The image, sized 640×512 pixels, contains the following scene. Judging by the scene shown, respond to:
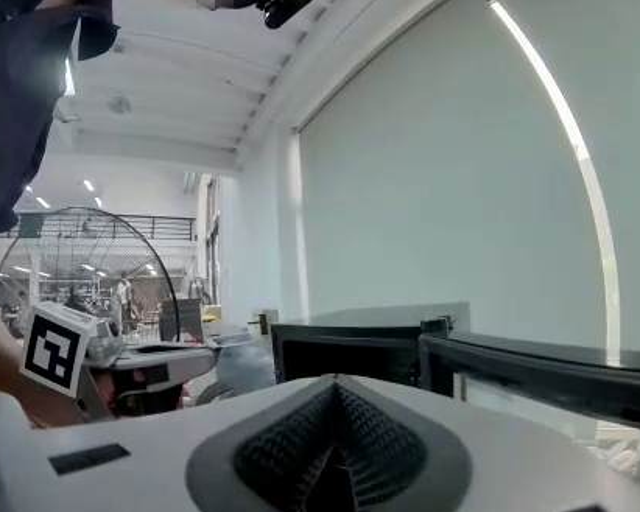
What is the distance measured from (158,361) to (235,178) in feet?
11.33

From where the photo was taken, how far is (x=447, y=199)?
3.236 ft

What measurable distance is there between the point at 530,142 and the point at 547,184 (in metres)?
0.18

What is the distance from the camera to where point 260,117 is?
91.56 inches

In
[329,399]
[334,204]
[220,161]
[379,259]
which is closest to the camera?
[329,399]

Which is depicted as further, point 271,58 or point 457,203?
point 271,58

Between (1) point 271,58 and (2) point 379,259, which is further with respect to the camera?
(1) point 271,58

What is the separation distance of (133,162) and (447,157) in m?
3.39

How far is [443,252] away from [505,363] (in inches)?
37.74

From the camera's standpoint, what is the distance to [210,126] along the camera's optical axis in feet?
8.44

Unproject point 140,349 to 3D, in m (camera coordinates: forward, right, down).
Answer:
(0.225, -0.208, 0.105)

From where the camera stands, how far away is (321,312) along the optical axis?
5.975ft

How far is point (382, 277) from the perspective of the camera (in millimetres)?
1325

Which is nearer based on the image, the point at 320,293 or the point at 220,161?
the point at 320,293

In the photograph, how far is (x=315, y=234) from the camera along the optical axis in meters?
1.92

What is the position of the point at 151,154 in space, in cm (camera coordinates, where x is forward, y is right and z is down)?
(250.9, -211.8, -126.9)

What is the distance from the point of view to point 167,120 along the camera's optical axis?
2284 mm

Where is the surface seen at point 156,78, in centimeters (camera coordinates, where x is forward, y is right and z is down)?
(168.2, -156.4, -167.1)

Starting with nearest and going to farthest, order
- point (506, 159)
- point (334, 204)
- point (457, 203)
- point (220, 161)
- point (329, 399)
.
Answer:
point (329, 399) < point (506, 159) < point (457, 203) < point (334, 204) < point (220, 161)

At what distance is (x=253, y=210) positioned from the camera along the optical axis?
253.7 cm

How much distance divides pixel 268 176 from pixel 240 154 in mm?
1158

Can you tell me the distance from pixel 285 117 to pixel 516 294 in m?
2.38

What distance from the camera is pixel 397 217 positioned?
1231mm
